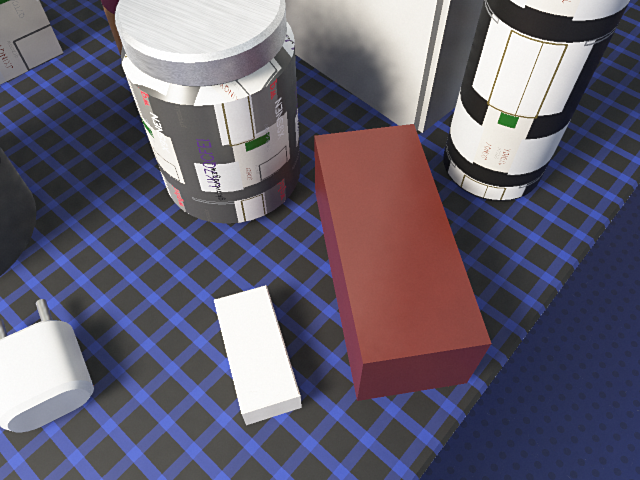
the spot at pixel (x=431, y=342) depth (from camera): 20.9 cm.
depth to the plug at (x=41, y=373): 22.2 cm.
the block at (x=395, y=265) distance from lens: 22.7 cm.
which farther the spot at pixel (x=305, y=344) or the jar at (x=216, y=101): The spot at pixel (x=305, y=344).
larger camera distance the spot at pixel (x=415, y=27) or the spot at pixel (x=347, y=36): The spot at pixel (x=347, y=36).
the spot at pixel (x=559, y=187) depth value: 30.4 cm.
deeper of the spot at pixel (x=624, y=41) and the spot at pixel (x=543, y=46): The spot at pixel (x=624, y=41).
